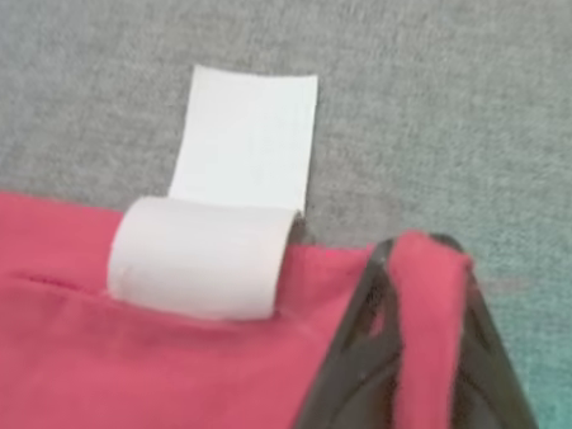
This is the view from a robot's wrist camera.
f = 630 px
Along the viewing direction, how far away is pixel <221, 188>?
about 11.9 centimeters
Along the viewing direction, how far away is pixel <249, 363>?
about 10.0 centimeters
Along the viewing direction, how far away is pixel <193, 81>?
about 13.2 centimeters
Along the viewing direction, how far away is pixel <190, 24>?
about 14.3 centimeters
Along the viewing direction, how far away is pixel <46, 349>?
about 10.6 centimeters
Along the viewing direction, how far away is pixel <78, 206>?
about 12.4 centimeters
